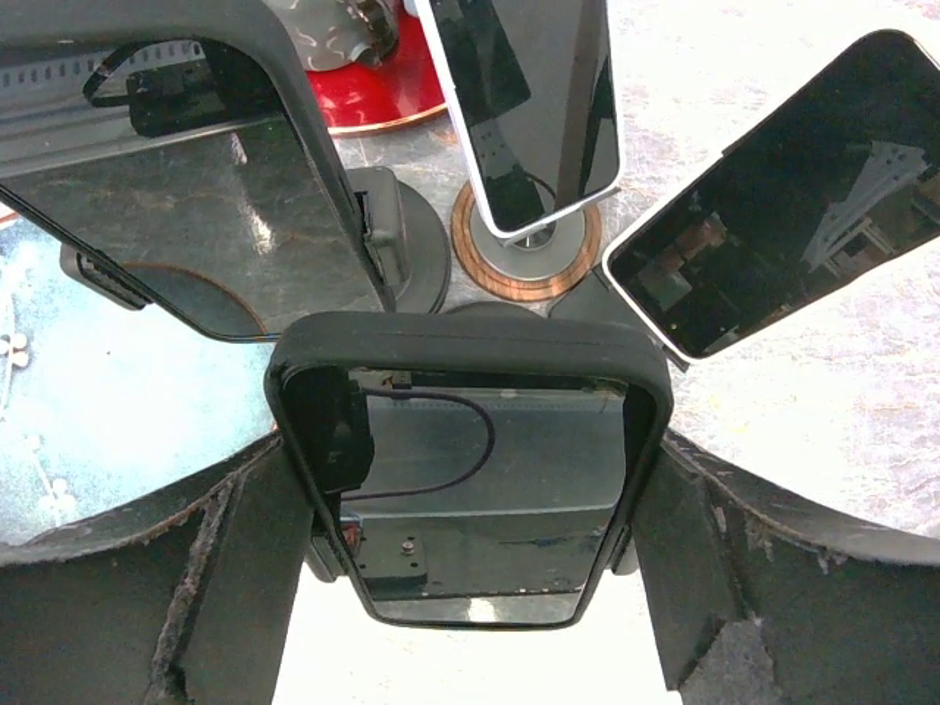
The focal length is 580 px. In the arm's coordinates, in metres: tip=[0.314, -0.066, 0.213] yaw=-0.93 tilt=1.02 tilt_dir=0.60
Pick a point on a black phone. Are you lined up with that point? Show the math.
Black phone: at (472, 451)
Spot straight below the gripper: (471, 426)
Error right in the image ≈ -0.001 m
Error up in the image ≈ -0.005 m
Image right, in the arm's axes = (cos(yaw), sin(yaw)) = (cos(-0.93), sin(-0.93)) = (0.598, -0.802)
Image up, in the arm's axes = (-sin(yaw), cos(yaw)) = (0.802, 0.598)
Move = error right * image right + error up * image up = -0.001 * (0.598, -0.802) + (-0.005) * (0.802, 0.598) = (-0.005, -0.002) m
Goal = tip + move = (0.314, -0.066) + (-0.005, -0.002) = (0.309, -0.068) m
Length of the move = sqrt((-0.005)^2 + (-0.002)^2) = 0.005 m
Lined up (within 0.02 m)? 0.005 < 0.02, so yes
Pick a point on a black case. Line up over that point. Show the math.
Black case: at (347, 341)
Spot straight below the gripper: (471, 426)
Error right in the image ≈ -0.023 m
Error up in the image ≈ 0.014 m
Image right, in the arm's axes = (cos(yaw), sin(yaw)) = (cos(-0.93), sin(-0.93)) = (0.598, -0.802)
Image up, in the arm's axes = (-sin(yaw), cos(yaw)) = (0.802, 0.598)
Move = error right * image right + error up * image up = -0.023 * (0.598, -0.802) + 0.014 * (0.802, 0.598) = (-0.003, 0.027) m
Goal = tip + move = (0.314, -0.066) + (-0.003, 0.027) = (0.311, -0.039) m
Length of the move = sqrt((-0.003)^2 + 0.027^2) = 0.027 m
Lined up before the move (within 0.02 m)? 0.027 >= 0.02, so no
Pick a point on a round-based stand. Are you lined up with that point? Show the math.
Round-based stand: at (539, 268)
Spot straight below the gripper: (471, 426)
Error right in the image ≈ 0.052 m
Error up in the image ≈ 0.098 m
Image right, in the arm's axes = (cos(yaw), sin(yaw)) = (cos(-0.93), sin(-0.93)) = (0.598, -0.802)
Image up, in the arm's axes = (-sin(yaw), cos(yaw)) = (0.802, 0.598)
Move = error right * image right + error up * image up = 0.052 * (0.598, -0.802) + 0.098 * (0.802, 0.598) = (0.110, 0.017) m
Goal = tip + move = (0.314, -0.066) + (0.110, 0.017) = (0.424, -0.049) m
Length of the move = sqrt(0.110^2 + 0.017^2) = 0.111 m
Lined up (within 0.02 m)? 0.111 >= 0.02, so no
